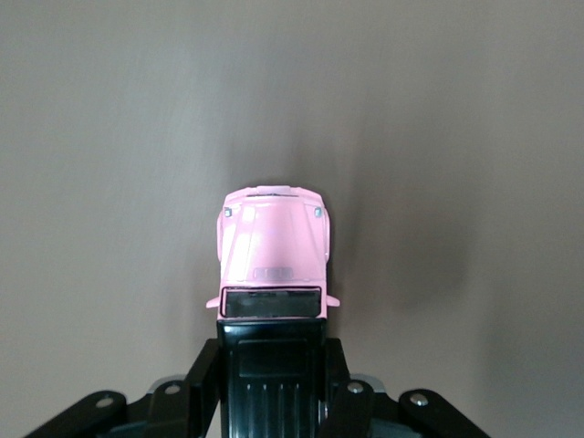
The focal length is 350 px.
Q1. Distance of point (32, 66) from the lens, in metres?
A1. 0.166 metres

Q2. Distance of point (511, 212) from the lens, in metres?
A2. 0.188 metres

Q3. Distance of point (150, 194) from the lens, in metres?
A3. 0.175 metres

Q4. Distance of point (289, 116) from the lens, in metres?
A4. 0.175 metres

